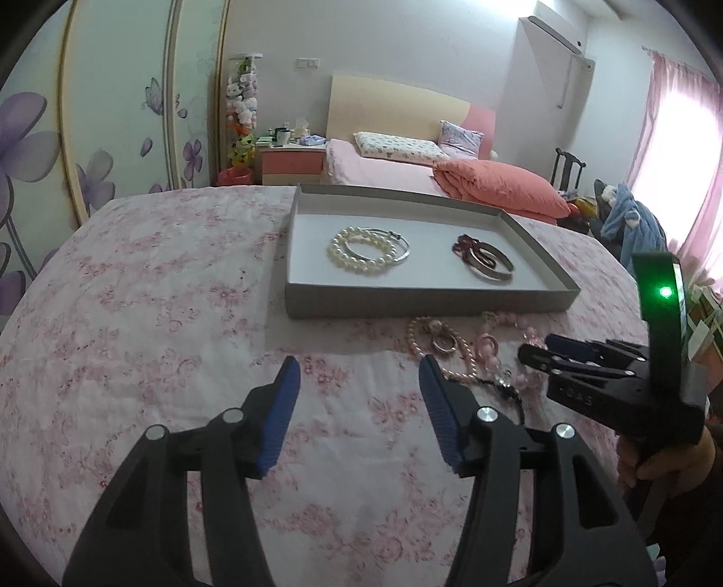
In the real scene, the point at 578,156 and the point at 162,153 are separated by 3.7 meters, point to point.
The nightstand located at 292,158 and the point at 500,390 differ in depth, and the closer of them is the point at 500,390.
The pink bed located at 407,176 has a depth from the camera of 1.5 meters.
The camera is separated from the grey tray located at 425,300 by 0.2 meters.
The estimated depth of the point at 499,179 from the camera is 1.2 meters.
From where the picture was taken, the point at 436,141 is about 2.1 meters away.
